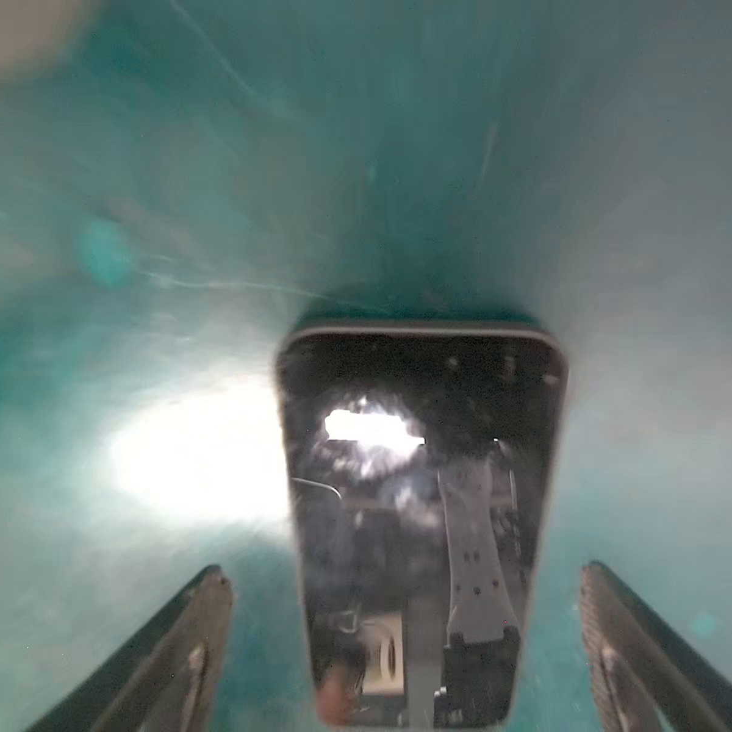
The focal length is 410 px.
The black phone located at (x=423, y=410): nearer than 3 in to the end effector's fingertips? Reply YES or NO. YES.
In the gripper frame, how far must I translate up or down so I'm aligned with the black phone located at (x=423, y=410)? 1.0 in up.
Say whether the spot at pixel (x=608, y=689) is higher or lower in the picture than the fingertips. Lower.
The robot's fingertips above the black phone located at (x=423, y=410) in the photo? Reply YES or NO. NO.
